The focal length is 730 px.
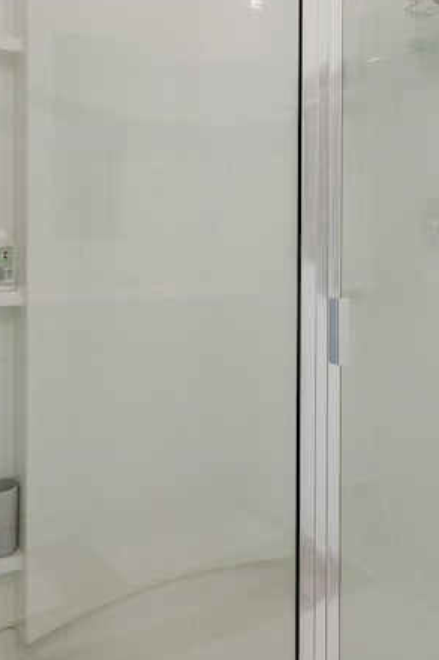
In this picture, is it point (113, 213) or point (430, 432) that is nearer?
point (113, 213)

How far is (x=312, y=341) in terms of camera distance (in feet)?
4.33

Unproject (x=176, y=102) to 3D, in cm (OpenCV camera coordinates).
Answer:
(-7, -37, 123)

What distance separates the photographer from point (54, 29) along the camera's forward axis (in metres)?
1.17

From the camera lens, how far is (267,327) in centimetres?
131

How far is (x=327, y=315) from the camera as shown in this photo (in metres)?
1.32

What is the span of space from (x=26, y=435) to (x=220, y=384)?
33 centimetres

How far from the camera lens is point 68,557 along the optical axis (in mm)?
1195

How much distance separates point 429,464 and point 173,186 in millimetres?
786

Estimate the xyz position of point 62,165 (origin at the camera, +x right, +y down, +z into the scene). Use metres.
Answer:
(-0.24, -0.25, 1.17)

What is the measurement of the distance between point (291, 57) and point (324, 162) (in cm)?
19

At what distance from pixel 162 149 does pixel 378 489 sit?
76 centimetres

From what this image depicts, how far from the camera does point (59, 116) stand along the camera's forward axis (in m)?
1.16

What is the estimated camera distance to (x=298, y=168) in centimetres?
130

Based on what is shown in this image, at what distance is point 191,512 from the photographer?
1296 millimetres

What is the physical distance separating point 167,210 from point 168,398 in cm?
32

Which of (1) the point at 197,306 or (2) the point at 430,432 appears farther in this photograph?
(2) the point at 430,432

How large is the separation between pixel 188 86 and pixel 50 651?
0.94 m

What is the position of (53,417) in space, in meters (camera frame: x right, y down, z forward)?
(-0.27, 0.14, 1.22)

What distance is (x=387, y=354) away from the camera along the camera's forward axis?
4.69 ft

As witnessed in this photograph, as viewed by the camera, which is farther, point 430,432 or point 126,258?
point 430,432
